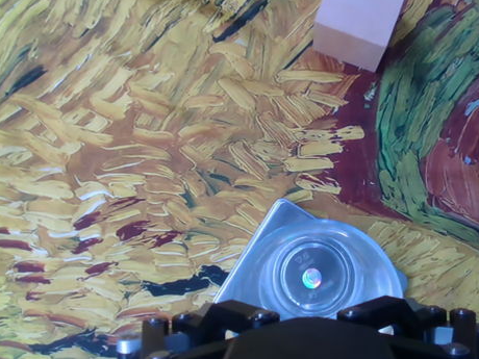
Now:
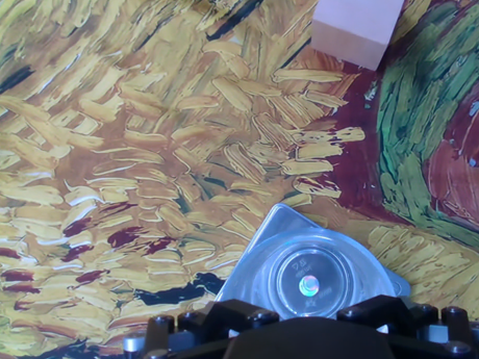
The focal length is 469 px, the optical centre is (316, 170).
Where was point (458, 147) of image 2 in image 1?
[454, 145]
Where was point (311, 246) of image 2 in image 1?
[314, 240]
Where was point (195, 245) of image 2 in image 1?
[200, 238]
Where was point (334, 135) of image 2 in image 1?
[335, 134]
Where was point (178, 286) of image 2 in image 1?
[184, 278]
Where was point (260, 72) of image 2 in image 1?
[264, 72]
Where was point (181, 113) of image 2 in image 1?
[188, 112]
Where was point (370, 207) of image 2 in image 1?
[369, 203]
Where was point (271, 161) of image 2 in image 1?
[274, 158]
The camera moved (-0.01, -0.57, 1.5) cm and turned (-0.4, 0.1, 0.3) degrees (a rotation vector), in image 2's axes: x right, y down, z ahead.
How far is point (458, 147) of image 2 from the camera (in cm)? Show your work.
Match in image 1: (454, 145)
Lens distortion: small
With the camera's turn undone = (454, 145) rotated by (0.4, -0.1, -0.3) degrees = (453, 141)
Parallax in y = 141 - 147 = -6 px, too small to triangulate
Depth by eye ≈ 38.9 cm
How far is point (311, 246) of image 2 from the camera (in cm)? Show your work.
Match in image 1: (314, 240)
Lens distortion: small
With the camera's turn undone = (314, 240) rotated by (0.4, -0.1, -0.3) degrees = (314, 237)
Parallax in y = 237 - 246 = -9 px, too small to triangulate
Depth by eye ≈ 36.1 cm
